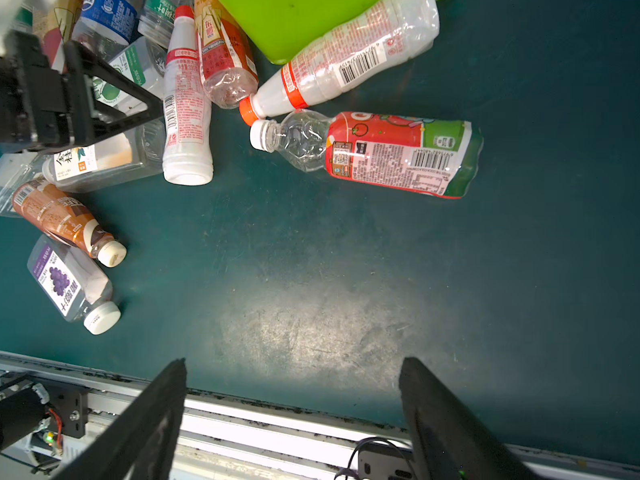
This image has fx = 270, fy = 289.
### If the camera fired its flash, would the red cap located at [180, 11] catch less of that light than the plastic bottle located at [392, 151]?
yes

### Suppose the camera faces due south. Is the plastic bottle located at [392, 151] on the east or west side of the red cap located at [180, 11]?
west

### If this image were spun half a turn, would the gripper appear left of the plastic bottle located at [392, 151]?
no

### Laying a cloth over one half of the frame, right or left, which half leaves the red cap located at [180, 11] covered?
left

